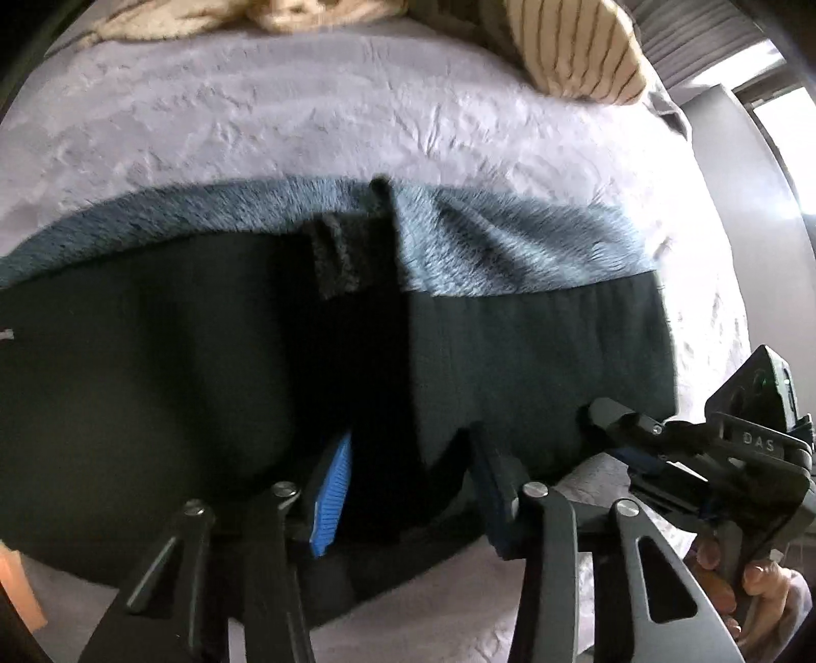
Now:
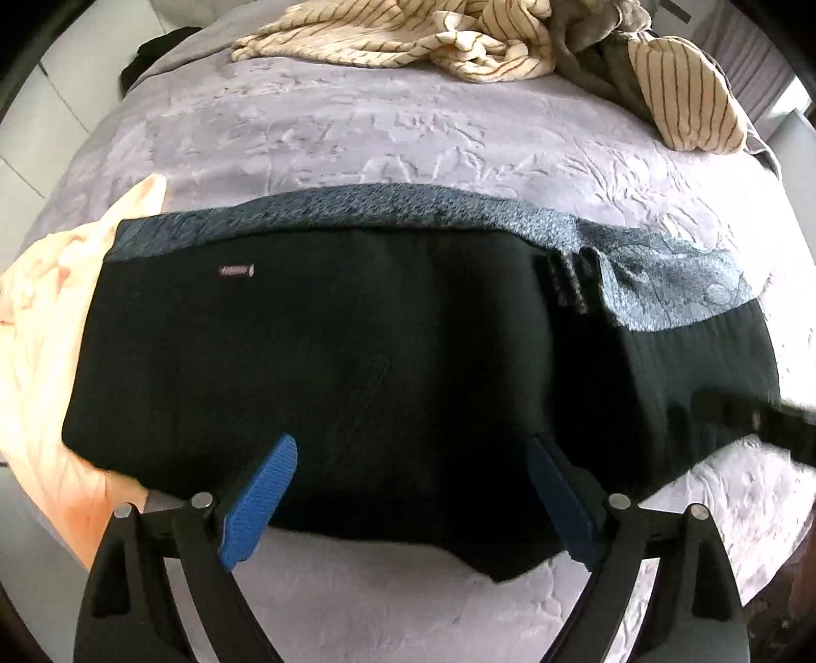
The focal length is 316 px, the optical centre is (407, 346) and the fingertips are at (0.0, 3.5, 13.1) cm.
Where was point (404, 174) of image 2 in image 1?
[147, 172]
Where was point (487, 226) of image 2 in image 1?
[187, 232]
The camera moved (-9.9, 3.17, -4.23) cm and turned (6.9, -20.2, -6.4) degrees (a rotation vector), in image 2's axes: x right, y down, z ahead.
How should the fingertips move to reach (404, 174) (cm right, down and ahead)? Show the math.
In image 1: (147, 172)
Lens distortion: too large to triangulate
Depth ≈ 23.3 cm
Right of the camera ≈ -0.3 cm
Down from the camera ≈ -14.2 cm
From the fingertips = (right, down, depth) - fingertips = (-0.3, -14.2, 23.3) - (0.0, 3.5, 13.1) = (-0.3, -17.7, 10.2) cm
Between the fingers? no
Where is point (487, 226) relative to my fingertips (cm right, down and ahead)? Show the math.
In image 1: (187, 232)
Lens distortion: too large to triangulate
Depth ≈ 16.4 cm
Right of the camera ≈ 4.5 cm
Down from the camera ≈ -6.7 cm
From the fingertips = (right, down, depth) - fingertips = (4.5, -6.7, 16.4) - (0.0, 3.5, 13.1) = (4.5, -10.2, 3.3) cm
Between the fingers? no
